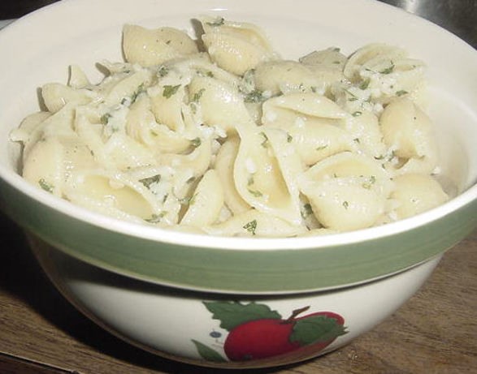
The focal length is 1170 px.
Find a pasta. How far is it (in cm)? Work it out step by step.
Position in the image: (239, 137)
Endpoints: (15, 131), (434, 140)
Apparent size = √((434 - 15)² + (140 - 131)²) = 419 px
Physical size ≈ 16.0 cm
Depth = focal length × physical size / apparent size = 1170 × 16.0 / 419 = 44.7 cm
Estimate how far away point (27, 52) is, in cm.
47.0
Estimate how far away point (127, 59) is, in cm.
50.9
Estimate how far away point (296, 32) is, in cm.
52.6
